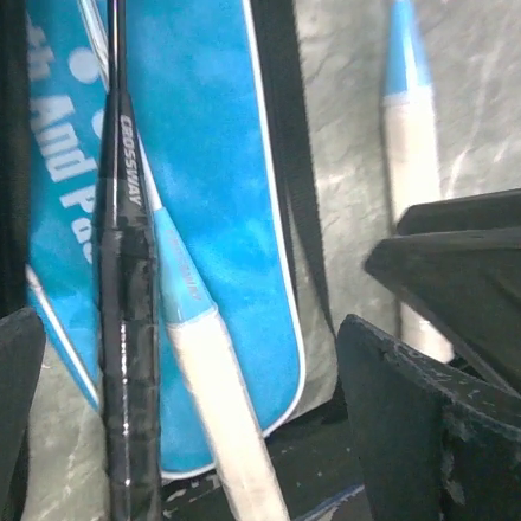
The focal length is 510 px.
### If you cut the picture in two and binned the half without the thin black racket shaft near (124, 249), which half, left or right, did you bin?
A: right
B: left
A

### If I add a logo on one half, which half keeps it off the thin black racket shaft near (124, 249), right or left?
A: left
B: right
B

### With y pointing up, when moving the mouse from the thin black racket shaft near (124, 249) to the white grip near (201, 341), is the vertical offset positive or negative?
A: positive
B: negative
B

